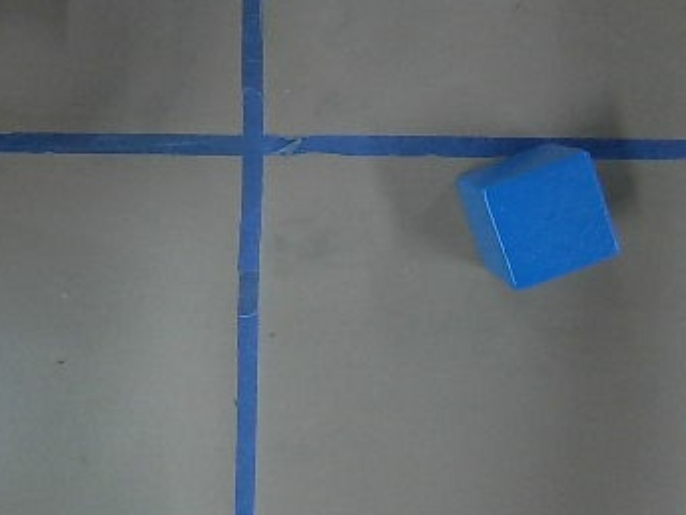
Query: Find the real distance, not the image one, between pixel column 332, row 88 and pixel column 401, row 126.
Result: 3.8 cm
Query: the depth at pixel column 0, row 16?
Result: 41.6 cm
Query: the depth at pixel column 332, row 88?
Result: 44.1 cm
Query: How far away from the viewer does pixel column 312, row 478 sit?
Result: 47.6 cm
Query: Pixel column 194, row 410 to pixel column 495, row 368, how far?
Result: 15.2 cm
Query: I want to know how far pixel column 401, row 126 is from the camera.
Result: 44.9 cm
